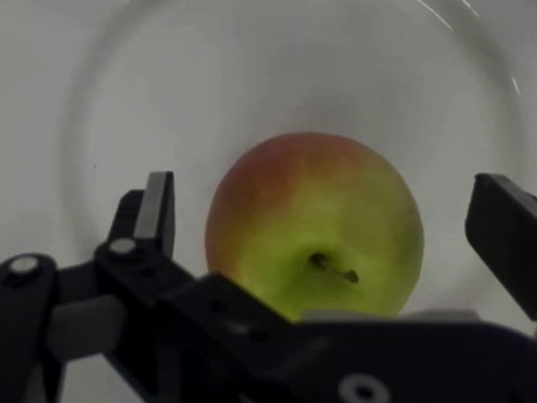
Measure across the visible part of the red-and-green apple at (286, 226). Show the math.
True size ≈ 6.4 cm
Opposite edges: (204, 230), (421, 221)
Size in the image = √((421 − 204)² + (230 − 221)²) = 217 px
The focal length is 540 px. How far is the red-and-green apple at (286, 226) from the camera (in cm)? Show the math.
Distance from the camera = focal length × true size ÷ size in the image = 540 × 6.4 ÷ 217 = 15.9 cm
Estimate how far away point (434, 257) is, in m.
0.216
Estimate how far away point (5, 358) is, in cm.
8.2
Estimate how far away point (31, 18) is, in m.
0.211
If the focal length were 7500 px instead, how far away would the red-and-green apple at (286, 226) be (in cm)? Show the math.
Distance from the camera = focal length × true size ÷ size in the image = 7500 × 6.4 ÷ 217 = 221.2 cm
